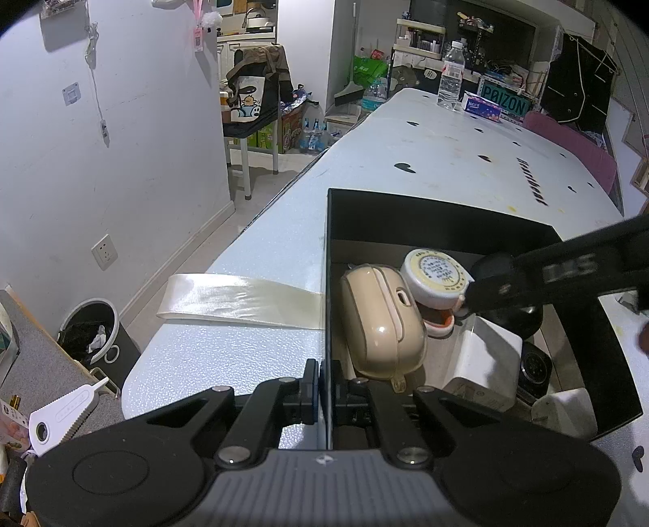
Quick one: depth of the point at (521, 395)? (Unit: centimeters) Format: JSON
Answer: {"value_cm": 16.7}
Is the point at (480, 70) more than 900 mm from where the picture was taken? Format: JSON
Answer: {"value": true}
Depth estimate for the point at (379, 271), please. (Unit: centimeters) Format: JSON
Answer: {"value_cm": 17.7}
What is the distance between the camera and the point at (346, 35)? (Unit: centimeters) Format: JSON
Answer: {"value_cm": 155.4}
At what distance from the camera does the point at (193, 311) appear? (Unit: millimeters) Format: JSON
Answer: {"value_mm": 186}
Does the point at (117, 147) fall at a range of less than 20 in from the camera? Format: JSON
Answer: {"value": false}
